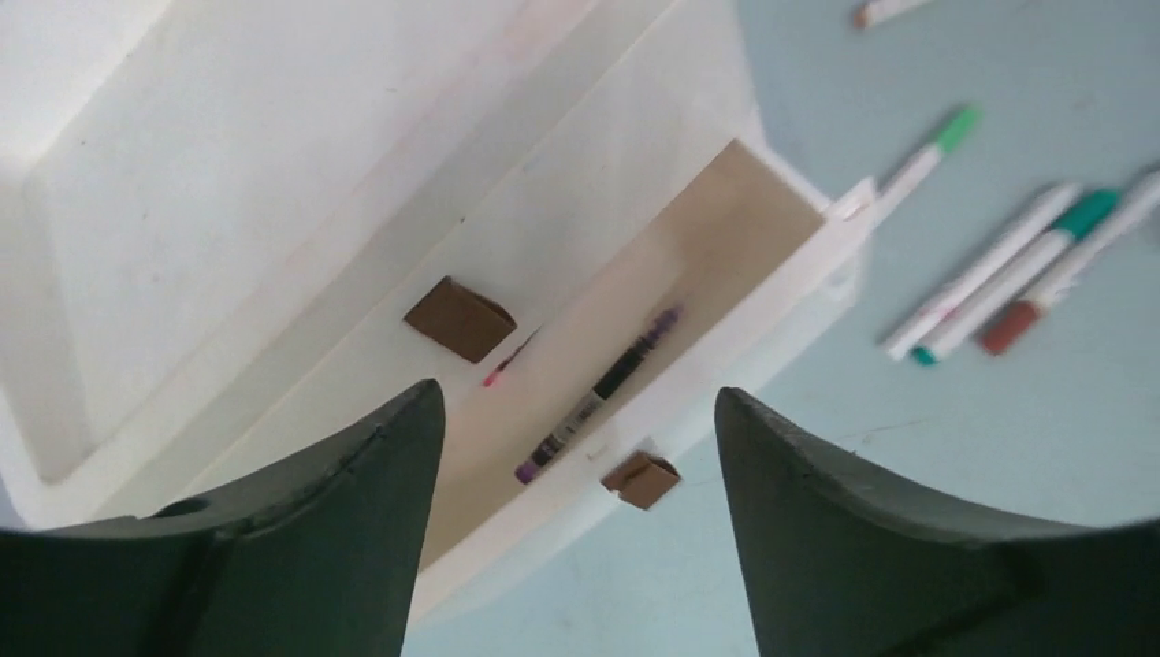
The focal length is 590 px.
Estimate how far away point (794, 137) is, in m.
0.372
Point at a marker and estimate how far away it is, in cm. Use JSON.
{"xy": [1093, 208], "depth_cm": 29.2}
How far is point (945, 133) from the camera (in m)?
0.328
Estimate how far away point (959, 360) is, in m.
0.307
